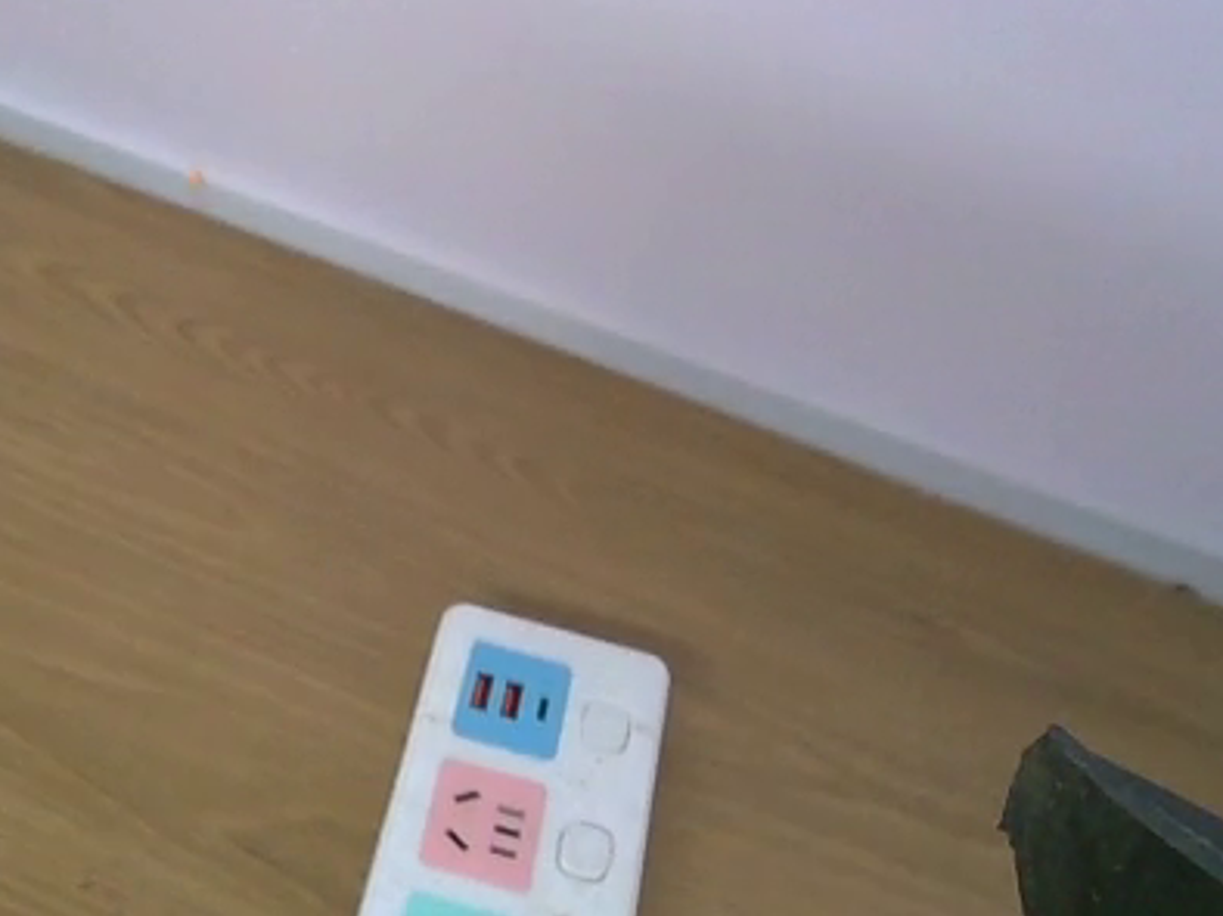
The socket located at column 482, row 824 is approximately 0.03 metres in width.
